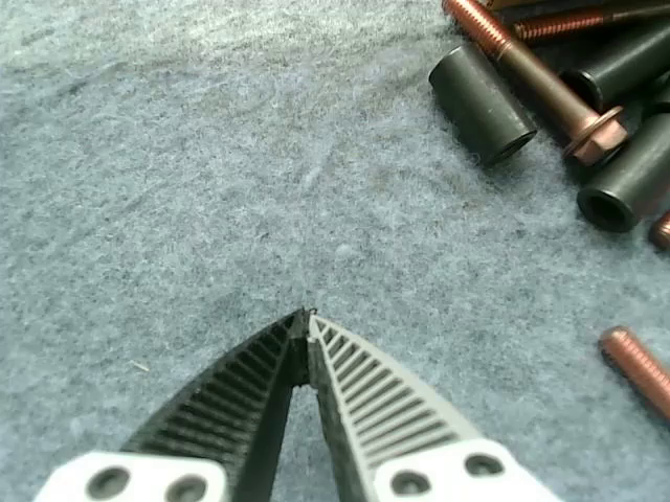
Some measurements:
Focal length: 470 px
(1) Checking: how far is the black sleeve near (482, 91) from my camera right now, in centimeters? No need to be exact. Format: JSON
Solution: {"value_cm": 14}
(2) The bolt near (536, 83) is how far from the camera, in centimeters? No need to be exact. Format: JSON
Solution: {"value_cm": 15}
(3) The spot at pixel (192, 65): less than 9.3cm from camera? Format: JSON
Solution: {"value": false}
